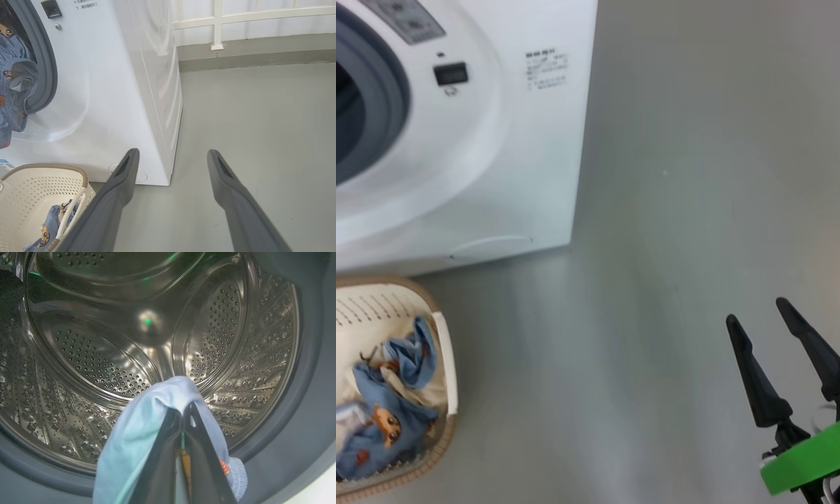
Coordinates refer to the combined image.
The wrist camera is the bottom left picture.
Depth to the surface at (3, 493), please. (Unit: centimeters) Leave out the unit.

15.4

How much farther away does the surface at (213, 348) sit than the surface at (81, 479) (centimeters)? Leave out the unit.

18.4

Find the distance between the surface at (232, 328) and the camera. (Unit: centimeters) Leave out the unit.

37.6

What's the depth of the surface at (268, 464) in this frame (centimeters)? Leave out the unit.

16.8

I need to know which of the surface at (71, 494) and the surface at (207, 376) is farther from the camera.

surface at (207, 376)

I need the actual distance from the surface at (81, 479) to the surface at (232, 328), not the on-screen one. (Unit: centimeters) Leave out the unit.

37.8

